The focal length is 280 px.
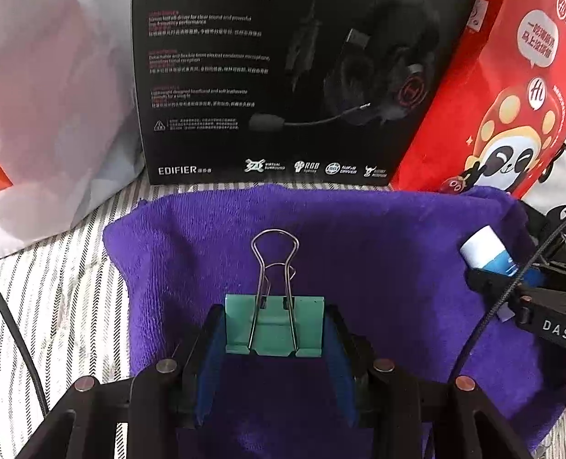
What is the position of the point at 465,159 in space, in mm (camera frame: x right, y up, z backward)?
(161, 62, -204)

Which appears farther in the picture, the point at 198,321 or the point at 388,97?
the point at 388,97

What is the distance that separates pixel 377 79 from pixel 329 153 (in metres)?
0.068

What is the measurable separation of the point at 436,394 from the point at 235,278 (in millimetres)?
121

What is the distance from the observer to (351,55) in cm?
14.6

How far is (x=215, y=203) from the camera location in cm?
15.5

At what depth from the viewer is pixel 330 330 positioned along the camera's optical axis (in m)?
0.100

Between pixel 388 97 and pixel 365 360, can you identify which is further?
pixel 388 97

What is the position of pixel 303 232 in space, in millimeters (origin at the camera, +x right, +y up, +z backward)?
(13, -2, -174)

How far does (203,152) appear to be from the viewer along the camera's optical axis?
18.6 cm

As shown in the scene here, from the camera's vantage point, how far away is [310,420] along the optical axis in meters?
0.119

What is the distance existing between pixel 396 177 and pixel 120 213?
23.5 centimetres

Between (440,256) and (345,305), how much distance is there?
10.0 cm

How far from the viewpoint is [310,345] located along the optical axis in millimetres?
109

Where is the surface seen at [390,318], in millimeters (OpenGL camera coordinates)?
(69, -56, -163)

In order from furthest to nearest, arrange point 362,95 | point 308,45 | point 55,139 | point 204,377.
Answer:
point 362,95 → point 308,45 → point 55,139 → point 204,377

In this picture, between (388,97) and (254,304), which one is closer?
(254,304)

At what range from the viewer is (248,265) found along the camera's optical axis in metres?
0.163

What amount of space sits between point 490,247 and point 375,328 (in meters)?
0.121

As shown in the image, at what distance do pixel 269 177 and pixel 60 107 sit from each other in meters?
0.157

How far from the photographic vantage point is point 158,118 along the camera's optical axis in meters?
0.156

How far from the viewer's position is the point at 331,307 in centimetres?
11.0

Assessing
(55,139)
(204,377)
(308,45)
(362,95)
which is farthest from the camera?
(362,95)
